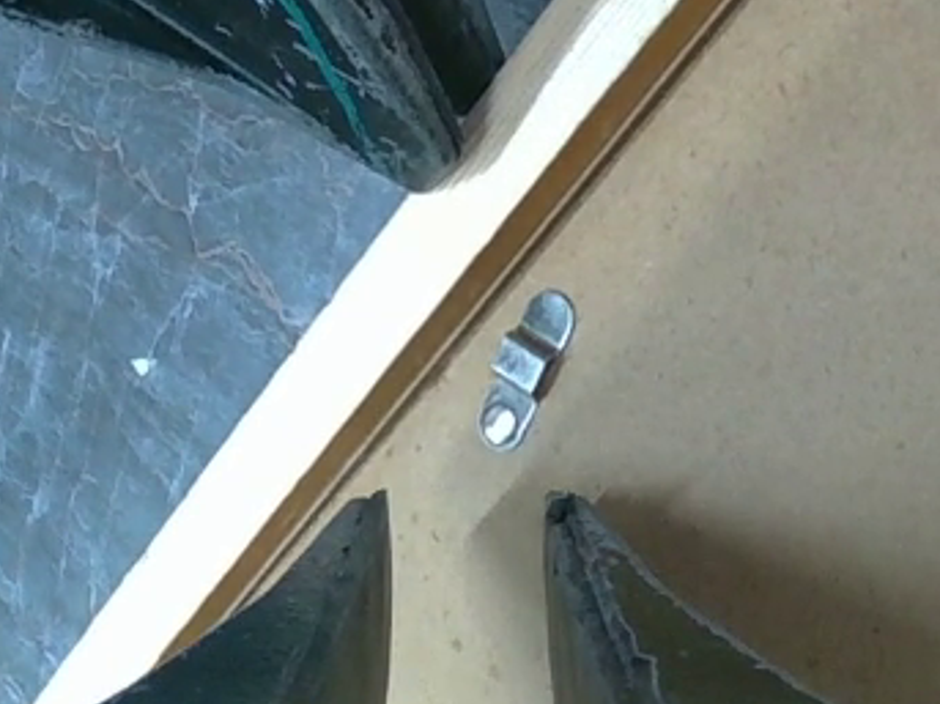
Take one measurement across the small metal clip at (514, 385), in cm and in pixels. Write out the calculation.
Actual span ≈ 2.2 cm
Endpoints: (487, 443), (559, 294)
Apparent span = √((559 - 487)² + (443 - 294)²) = 165 px
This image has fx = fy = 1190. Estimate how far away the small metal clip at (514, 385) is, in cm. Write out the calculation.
Distance from the camera = focal length · actual span / apparent span = 1190 · 2.2 / 165 = 15.9 cm
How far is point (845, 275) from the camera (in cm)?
13.3
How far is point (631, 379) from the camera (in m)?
0.149
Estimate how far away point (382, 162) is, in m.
0.154
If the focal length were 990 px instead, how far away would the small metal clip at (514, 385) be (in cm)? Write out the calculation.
Distance from the camera = focal length · actual span / apparent span = 990 · 2.2 / 165 = 13.2 cm
